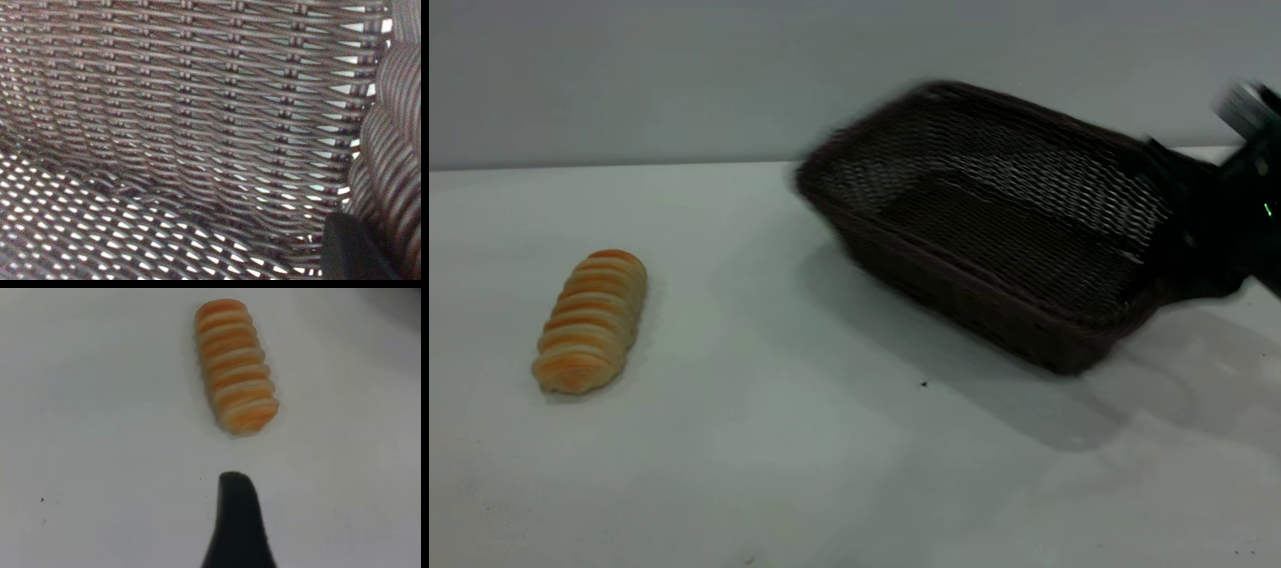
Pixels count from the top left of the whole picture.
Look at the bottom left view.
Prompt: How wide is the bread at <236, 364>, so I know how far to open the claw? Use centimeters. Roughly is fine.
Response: Approximately 6 cm

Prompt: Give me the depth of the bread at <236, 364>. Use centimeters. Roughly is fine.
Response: Approximately 51 cm

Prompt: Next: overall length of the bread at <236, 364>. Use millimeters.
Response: Approximately 146 mm

